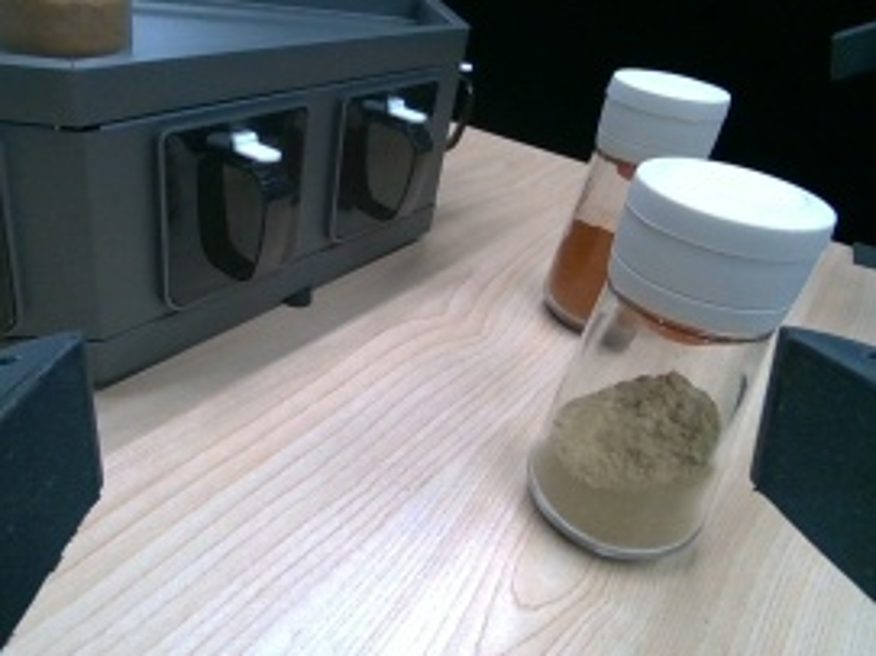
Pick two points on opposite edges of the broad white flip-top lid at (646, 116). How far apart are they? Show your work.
Actual span ≈ 5.7 cm
Edges: (606, 106), (716, 134)
Span in pixels = √((716 - 606)² + (134 - 106)²) = 114 px
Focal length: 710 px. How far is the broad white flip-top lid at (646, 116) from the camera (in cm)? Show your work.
Distance = focal length · actual span / span in pixels = 710 · 5.7 / 114 = 35.5 cm
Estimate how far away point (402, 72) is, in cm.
40.3
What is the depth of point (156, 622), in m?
0.23
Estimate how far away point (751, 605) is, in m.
0.26
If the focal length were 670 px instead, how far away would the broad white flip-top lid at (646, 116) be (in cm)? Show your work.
Distance = focal length · actual span / span in pixels = 670 · 5.7 / 114 = 33.5 cm
